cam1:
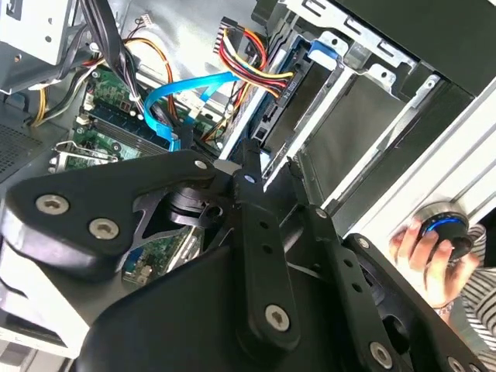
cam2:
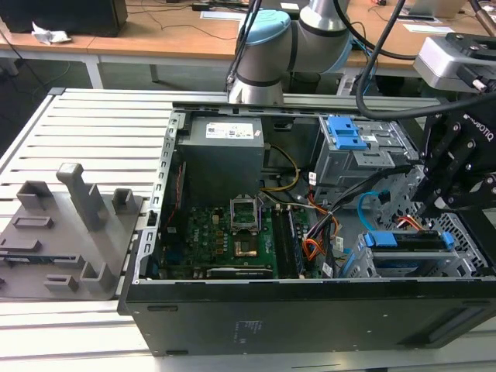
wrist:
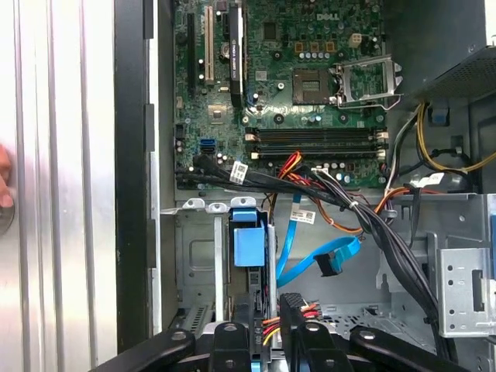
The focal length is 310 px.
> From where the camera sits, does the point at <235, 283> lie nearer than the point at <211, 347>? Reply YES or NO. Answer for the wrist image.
NO
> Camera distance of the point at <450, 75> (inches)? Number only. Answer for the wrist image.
10.6
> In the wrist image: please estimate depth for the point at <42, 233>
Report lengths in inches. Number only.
14.5
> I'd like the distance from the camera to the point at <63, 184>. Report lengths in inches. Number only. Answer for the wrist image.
14.6
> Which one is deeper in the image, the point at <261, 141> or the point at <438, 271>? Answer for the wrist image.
point at <261, 141>
